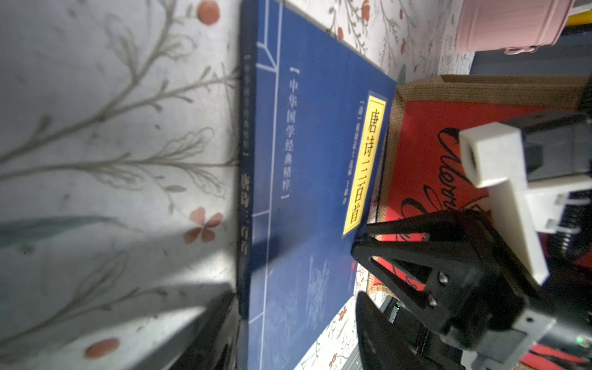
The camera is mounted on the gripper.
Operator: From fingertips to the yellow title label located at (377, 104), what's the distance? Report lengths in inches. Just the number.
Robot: 5.0
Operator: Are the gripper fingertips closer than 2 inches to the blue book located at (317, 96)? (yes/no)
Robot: no
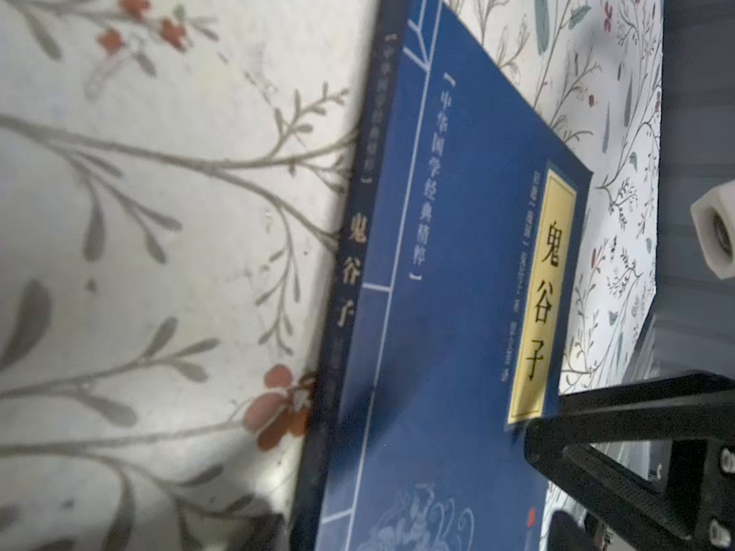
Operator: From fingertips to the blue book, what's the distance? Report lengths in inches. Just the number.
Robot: 0.9
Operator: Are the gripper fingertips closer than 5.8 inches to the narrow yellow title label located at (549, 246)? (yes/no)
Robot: yes
